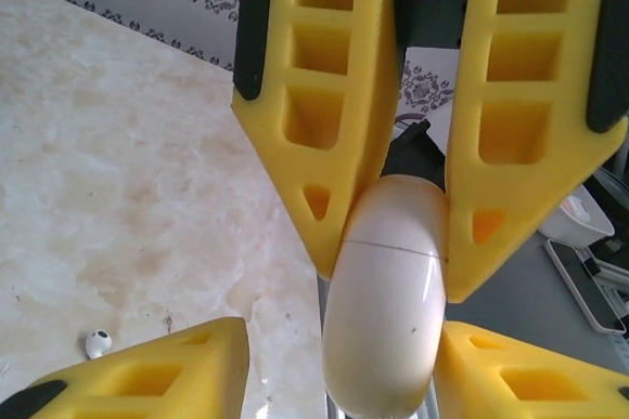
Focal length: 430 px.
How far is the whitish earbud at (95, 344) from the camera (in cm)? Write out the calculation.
True size: about 1.7 cm
Opposite edges: (86, 351), (109, 335)
Size in the image = sqrt((109 - 86)^2 + (351 - 335)^2) = 28 px
Depth = focal length * true size / size in the image = 430 * 1.7 / 28 = 26.1 cm
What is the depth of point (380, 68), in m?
0.079
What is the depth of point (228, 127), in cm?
50.6
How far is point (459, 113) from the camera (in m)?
0.070
